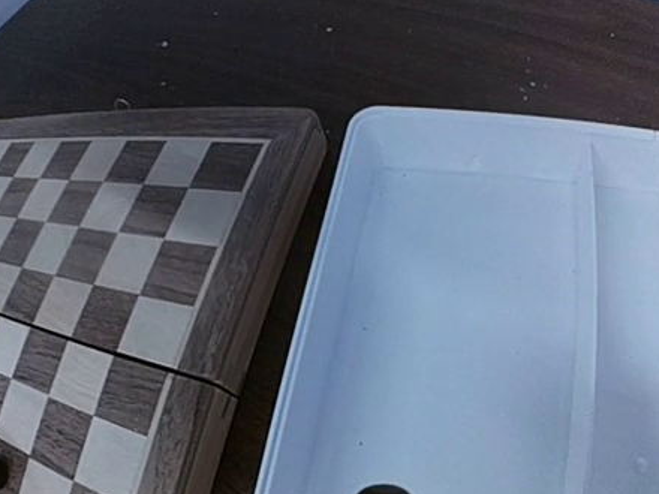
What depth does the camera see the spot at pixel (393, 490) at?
The camera is 0.086 metres from the spot at pixel (393, 490).

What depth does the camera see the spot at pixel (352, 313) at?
The camera is 0.215 metres from the spot at pixel (352, 313).

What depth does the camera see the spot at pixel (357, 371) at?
The camera is 0.202 metres from the spot at pixel (357, 371).

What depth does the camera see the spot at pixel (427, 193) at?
The camera is 0.238 metres from the spot at pixel (427, 193).

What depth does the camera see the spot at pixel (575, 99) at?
The camera is 0.253 metres from the spot at pixel (575, 99).

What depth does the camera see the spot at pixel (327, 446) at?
The camera is 0.189 metres from the spot at pixel (327, 446).

